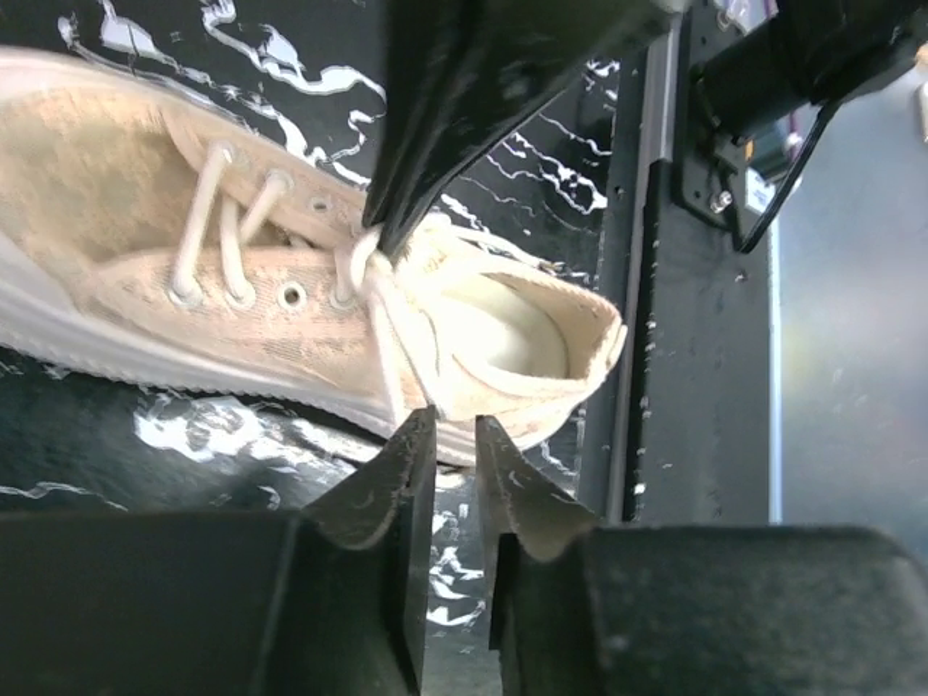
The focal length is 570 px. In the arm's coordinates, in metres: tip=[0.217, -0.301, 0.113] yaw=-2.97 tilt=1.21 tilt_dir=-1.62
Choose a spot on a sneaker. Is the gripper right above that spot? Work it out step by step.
Sneaker: pixel (161, 292)
Where the gripper would land: (335, 457)
Error right in the image ≈ -0.073 m
Error up in the image ≈ 0.038 m
Image right, in the arm's axes = (cos(yaw), sin(yaw)) = (cos(-2.97), sin(-2.97)) = (-0.985, -0.171)
Image up, in the arm's axes = (-sin(yaw), cos(yaw)) = (0.171, -0.985)
Move = error right × image right + error up × image up = -0.073 × (-0.985, -0.171) + 0.038 × (0.171, -0.985) = (0.078, -0.025) m
Goal = tip + move = (0.217, -0.301) + (0.078, -0.025) = (0.295, -0.326) m
Distance to move = √(0.078² + (-0.025)²) = 0.082 m
Lined up (within 0.02 m)? 0.082 ≥ 0.02, so no
